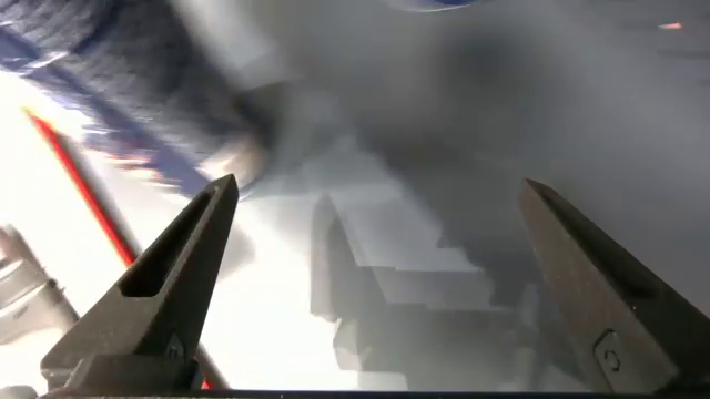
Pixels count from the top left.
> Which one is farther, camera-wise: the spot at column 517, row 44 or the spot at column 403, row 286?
spot at column 517, row 44
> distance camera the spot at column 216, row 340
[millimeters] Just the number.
195
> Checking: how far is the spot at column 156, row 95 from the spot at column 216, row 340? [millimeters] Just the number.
135
